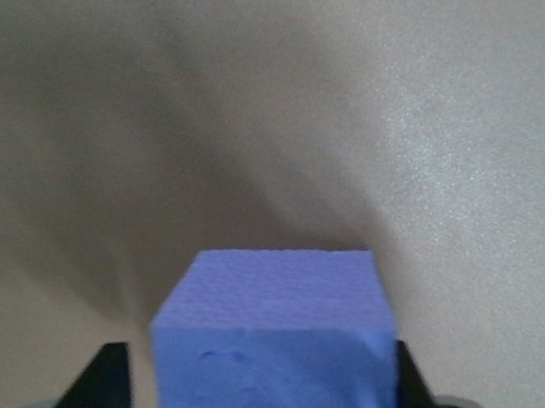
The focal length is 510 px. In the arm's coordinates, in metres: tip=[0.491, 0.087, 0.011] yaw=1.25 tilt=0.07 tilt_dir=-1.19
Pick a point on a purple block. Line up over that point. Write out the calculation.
Purple block: pixel (273, 378)
Going straight down, the gripper lands at: (256, 354)
Gap right in the picture ≈ 0.010 m
Gap up in the picture ≈ 0.019 m, ignoring height (the point only appears below the landing spot because of the viewpoint)
Picture right, in the arm's axes = (cos(yaw), sin(yaw)) = (cos(1.25), sin(1.25)) = (0.315, 0.949)
Picture up, in the arm's axes = (-sin(yaw), cos(yaw)) = (-0.949, 0.315)
Move = gap right × picture right + gap up × picture up = 0.010 × (0.315, 0.949) + 0.019 × (-0.949, 0.315) = (-0.015, 0.015) m
Target = tip + move = (0.491, 0.087) + (-0.015, 0.015) = (0.476, 0.102) m
Distance to move = √((-0.015)² + 0.015²) = 0.021 m
Lined up to begin with (within 0.02 m)? 0.021 ≥ 0.02, so no
